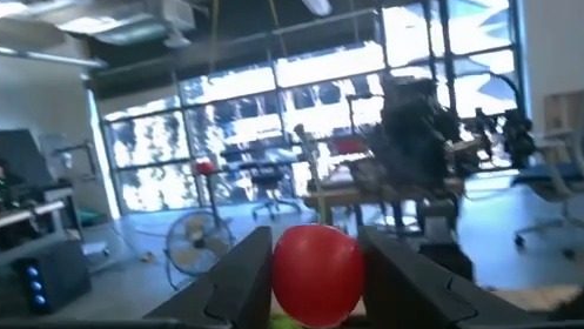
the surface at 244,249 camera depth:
0.09 m
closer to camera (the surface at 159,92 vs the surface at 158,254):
The surface at 158,254
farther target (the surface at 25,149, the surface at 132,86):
The surface at 132,86
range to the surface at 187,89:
4.86 m
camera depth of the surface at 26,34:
4.03 m
